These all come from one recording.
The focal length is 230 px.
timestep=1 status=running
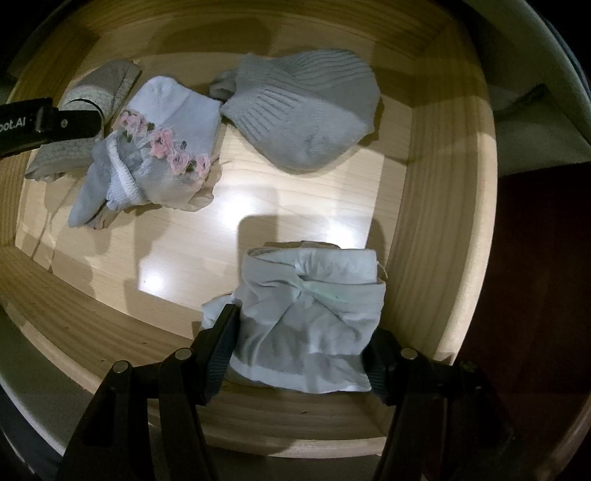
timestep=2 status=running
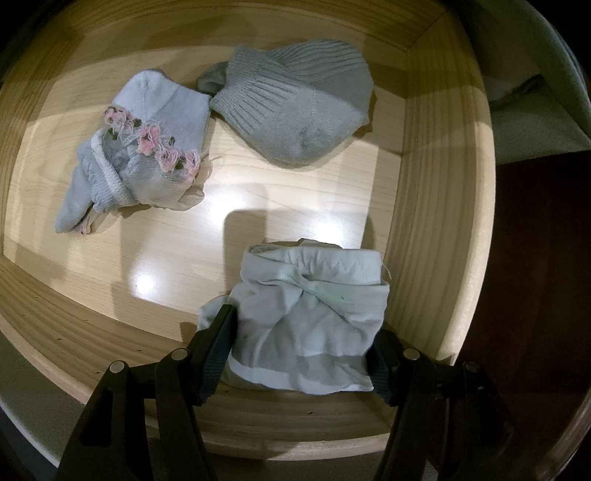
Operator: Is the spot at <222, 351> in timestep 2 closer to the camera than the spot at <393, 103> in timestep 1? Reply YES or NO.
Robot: YES
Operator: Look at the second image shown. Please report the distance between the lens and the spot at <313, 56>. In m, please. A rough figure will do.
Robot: 0.11 m
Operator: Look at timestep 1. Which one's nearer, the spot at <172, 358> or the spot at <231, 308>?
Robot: The spot at <172, 358>
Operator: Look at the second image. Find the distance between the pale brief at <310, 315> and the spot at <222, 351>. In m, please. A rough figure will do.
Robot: 0.04 m
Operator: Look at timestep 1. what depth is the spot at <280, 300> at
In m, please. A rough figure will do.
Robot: 0.09 m
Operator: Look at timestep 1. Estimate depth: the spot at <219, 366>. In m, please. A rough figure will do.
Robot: 0.08 m
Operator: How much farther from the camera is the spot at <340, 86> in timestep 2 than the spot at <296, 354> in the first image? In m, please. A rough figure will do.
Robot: 0.02 m
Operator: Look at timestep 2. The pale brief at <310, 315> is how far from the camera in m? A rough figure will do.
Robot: 0.10 m
